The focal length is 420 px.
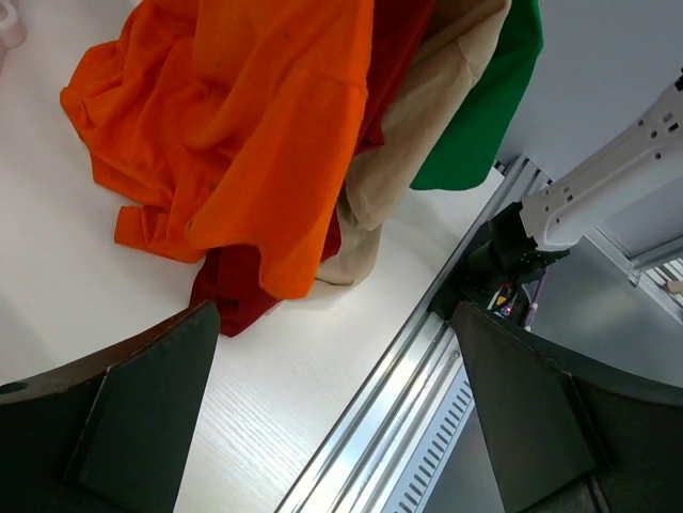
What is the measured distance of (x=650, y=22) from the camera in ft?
1.840

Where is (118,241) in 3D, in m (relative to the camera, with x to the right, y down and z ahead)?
(-0.234, -0.020, 0.432)

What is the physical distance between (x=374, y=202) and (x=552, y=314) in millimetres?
369

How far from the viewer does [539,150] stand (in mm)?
763

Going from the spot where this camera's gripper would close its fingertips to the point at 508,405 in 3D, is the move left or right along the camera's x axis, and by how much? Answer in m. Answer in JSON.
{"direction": "right", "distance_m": 0.045}

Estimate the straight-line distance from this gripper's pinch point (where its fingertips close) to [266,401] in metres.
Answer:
0.320

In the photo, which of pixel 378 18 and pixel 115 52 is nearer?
pixel 378 18

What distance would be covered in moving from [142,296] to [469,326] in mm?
382

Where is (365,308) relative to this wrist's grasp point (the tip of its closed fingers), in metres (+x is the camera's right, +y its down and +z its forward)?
(0.030, 0.041, 0.373)

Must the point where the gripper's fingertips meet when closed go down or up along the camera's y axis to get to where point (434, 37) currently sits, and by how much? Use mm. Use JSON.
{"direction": "up", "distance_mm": 203}

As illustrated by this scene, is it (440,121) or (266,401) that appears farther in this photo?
(266,401)

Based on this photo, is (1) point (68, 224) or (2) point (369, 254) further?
(2) point (369, 254)

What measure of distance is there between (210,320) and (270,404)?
31.8 cm

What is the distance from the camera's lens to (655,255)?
74.7 cm

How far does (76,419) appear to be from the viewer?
0.234 ft

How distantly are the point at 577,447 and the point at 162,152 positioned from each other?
0.502m

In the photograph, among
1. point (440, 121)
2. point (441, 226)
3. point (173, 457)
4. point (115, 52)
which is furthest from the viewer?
point (441, 226)

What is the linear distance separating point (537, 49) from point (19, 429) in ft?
1.455

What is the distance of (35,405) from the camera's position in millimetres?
63

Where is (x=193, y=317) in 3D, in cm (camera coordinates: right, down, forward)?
(-4.6, 1.8, 12.8)

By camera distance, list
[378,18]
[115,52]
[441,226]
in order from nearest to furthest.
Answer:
[378,18], [115,52], [441,226]

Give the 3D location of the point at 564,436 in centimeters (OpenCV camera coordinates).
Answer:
(4.3, 3.4, 8.1)

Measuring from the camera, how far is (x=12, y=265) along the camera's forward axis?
0.396 meters

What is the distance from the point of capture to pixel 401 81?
1.200ft

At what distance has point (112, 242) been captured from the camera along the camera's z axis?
1.444 ft

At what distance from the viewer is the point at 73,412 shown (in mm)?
71
